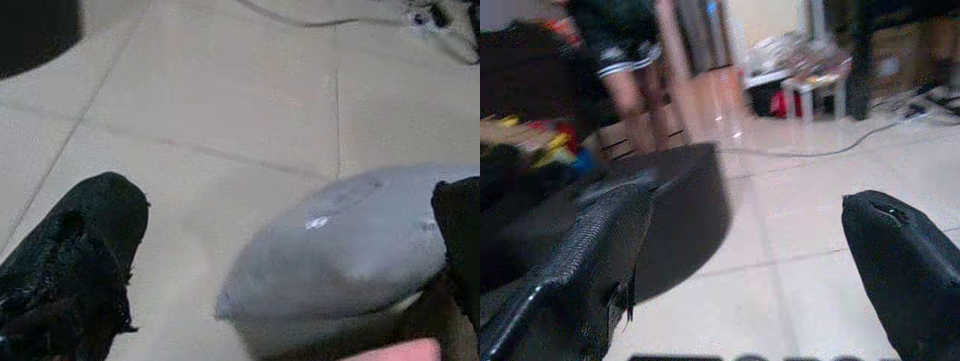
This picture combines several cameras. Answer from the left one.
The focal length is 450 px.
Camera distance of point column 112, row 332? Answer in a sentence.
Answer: Measured from the camera, point column 112, row 332 is 7.8 centimetres away.
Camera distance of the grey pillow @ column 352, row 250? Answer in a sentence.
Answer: Measured from the camera, the grey pillow @ column 352, row 250 is 42.7 centimetres away.
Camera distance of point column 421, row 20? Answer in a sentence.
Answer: Measured from the camera, point column 421, row 20 is 140.6 centimetres away.
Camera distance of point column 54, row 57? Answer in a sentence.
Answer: Measured from the camera, point column 54, row 57 is 103.9 centimetres away.
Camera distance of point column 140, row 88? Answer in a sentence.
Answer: Measured from the camera, point column 140, row 88 is 102.9 centimetres away.
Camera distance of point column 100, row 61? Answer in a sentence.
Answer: Measured from the camera, point column 100, row 61 is 106.5 centimetres away.
